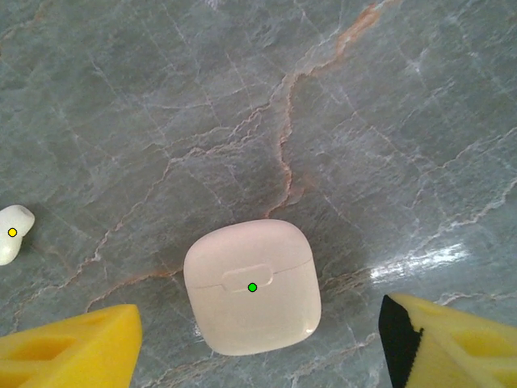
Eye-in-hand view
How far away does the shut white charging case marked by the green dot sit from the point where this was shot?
10.4 centimetres.
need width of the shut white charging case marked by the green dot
It measures about 4.4 centimetres.
